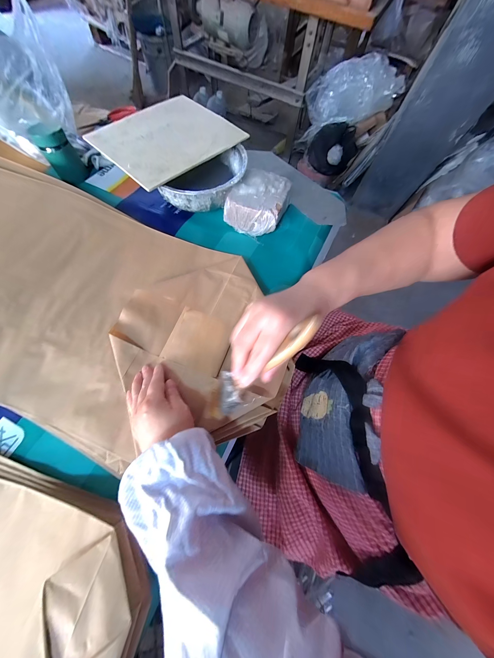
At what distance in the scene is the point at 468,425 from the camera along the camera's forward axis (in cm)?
15.0

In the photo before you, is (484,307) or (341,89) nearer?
(484,307)

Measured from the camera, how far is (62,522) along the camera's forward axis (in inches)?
9.89

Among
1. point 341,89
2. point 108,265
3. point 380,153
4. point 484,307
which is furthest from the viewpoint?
point 341,89

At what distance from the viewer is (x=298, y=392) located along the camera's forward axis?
40.0cm

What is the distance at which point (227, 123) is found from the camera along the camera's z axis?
1.662 feet

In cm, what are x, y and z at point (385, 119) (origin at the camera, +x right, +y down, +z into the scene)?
(91.9, -138.9, 143.3)

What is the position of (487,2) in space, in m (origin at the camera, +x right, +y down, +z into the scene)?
(0.735, -0.998, 0.660)

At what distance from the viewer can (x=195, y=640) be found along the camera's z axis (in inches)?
5.66

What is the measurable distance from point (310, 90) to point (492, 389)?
6.719 feet

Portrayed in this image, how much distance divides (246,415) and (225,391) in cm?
6.0

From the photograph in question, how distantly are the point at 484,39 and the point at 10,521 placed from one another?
5.478ft

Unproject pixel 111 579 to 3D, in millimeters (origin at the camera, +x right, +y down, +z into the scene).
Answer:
(-132, 244, 211)

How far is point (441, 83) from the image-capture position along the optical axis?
812 mm

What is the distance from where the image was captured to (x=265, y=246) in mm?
478

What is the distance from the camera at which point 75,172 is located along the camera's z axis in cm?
50.2

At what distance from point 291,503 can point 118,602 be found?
0.232m

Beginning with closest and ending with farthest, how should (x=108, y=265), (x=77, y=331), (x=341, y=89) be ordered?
(x=77, y=331) → (x=108, y=265) → (x=341, y=89)

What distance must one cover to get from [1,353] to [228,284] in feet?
1.136

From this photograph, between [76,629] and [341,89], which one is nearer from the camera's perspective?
[76,629]

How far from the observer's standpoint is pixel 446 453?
0.499ft

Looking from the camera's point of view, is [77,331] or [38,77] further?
[38,77]

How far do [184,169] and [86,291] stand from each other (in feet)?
1.020
